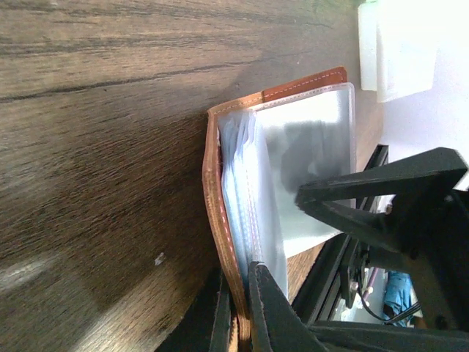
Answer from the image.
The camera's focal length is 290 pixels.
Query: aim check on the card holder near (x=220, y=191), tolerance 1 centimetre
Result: No.
